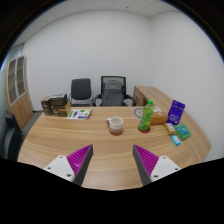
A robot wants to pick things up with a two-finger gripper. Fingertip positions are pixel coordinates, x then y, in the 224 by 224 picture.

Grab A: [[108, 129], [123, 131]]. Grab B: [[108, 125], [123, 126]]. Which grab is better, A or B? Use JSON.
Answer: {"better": "B", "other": "slips"}

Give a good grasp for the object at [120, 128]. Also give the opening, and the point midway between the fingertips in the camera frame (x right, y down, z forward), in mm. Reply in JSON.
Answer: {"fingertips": [[108, 124], [124, 125]], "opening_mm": 90, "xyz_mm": [22, 78, 495]}

